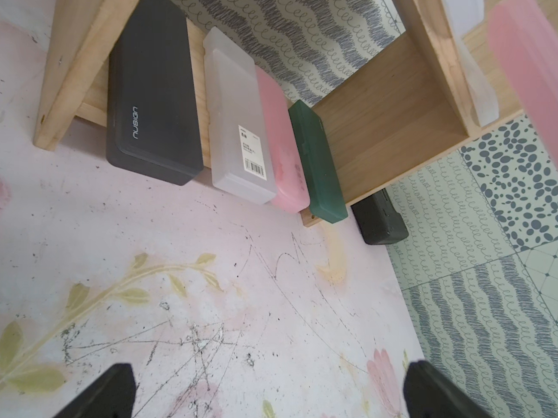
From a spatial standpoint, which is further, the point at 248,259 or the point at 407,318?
the point at 407,318

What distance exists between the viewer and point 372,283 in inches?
25.47

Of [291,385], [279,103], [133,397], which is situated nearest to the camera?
[133,397]

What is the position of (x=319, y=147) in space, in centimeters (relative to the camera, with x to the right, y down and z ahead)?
(6.4, -9.3, 47.5)

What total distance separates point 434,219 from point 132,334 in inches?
32.74

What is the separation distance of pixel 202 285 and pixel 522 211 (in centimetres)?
78.9

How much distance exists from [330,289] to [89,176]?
0.390 metres

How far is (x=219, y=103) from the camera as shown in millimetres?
305

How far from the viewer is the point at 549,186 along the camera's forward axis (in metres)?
0.694

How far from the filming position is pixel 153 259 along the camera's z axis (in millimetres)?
270

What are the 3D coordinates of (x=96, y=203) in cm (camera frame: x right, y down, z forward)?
(-16.2, -0.4, 25.1)

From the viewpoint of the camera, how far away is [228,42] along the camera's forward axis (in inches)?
14.59

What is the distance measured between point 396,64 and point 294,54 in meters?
0.195

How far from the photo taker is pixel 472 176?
80.4cm

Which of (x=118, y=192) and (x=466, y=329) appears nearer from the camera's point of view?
(x=118, y=192)

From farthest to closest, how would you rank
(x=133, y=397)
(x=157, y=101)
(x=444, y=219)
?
(x=444, y=219)
(x=157, y=101)
(x=133, y=397)

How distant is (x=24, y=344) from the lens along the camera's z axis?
0.582 ft

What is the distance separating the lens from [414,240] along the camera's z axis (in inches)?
33.87

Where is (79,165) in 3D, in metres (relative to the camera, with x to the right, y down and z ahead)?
(-0.179, -0.037, 0.254)

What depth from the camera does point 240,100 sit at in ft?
1.102

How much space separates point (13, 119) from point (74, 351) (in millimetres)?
180

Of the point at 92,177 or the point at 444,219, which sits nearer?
the point at 92,177

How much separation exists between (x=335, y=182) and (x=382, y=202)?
0.325 meters
